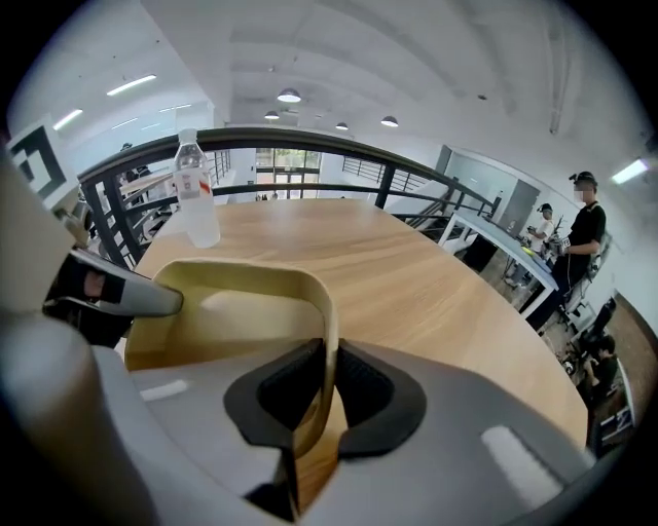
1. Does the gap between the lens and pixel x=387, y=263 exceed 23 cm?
Yes.
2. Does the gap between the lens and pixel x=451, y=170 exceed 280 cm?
Yes.
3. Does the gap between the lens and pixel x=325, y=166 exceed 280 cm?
Yes.
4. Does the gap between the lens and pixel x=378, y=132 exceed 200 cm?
Yes.
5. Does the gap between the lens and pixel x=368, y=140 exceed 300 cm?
Yes.
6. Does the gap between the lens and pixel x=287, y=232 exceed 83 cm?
No.
